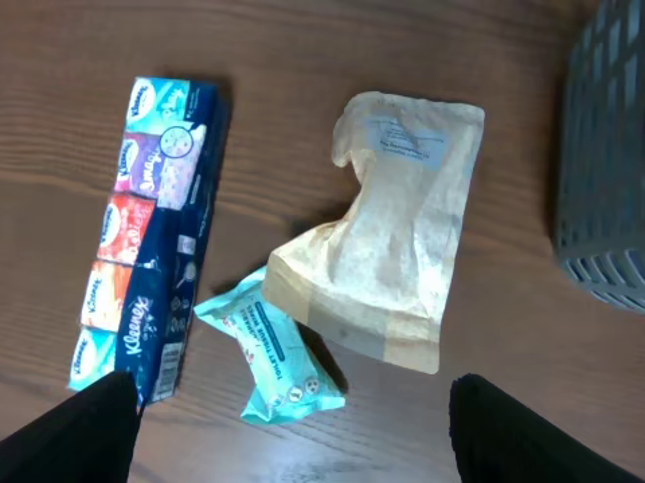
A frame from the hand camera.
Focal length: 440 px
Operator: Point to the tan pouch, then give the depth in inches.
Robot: (390, 230), 13.8 inches
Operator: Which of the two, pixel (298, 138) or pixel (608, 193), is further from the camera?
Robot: Pixel (298, 138).
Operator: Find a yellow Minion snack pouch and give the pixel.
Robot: Not found.
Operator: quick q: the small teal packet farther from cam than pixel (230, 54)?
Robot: Nope.
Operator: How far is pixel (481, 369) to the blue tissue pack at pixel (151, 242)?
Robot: 11.3 inches.
